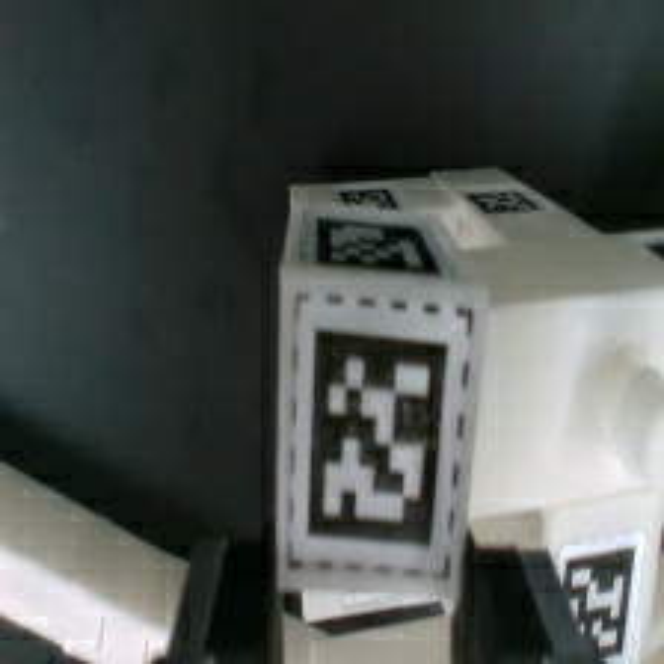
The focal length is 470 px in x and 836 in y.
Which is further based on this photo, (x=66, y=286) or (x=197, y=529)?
(x=197, y=529)

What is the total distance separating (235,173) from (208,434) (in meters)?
0.071

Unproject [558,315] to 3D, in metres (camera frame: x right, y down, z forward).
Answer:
(0.052, -0.001, 0.109)

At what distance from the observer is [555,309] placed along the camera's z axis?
0.357 feet

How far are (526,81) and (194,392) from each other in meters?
0.164

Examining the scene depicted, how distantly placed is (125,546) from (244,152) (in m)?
0.120

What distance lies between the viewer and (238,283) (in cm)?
20.8

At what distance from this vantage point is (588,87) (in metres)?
0.194

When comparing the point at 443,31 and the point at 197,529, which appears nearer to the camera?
the point at 443,31

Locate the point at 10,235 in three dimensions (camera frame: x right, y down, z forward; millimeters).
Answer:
(-141, -22, 202)

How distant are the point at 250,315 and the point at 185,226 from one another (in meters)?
0.035

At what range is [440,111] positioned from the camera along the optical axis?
19.4cm

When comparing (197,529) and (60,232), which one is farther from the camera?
(197,529)

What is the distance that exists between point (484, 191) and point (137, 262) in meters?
0.146

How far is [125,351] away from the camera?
21.3cm

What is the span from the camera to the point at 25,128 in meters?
0.194

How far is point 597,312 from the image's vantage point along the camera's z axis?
0.361 feet

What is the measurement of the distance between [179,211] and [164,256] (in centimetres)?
1.3

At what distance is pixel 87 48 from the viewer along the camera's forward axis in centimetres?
18.8

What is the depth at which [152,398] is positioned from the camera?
0.714 feet

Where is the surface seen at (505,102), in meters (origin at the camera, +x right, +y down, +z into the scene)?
(0.070, -0.052, 0.194)
